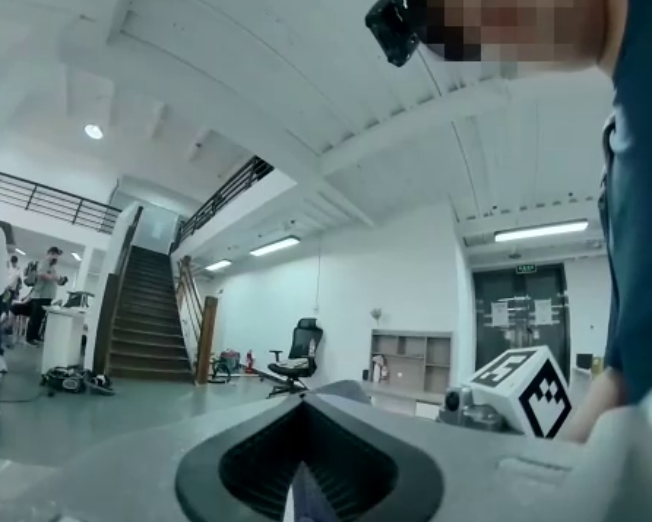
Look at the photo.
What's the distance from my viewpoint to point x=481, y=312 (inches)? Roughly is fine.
159 in, roughly.
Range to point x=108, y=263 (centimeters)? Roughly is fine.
That's 198 cm.
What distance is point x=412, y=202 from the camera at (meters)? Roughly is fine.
Close to 2.73 m.
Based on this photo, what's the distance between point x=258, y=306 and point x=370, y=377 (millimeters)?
It's about 2778 mm.
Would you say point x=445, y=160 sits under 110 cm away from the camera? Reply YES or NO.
NO
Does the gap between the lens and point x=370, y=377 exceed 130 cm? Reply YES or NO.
YES
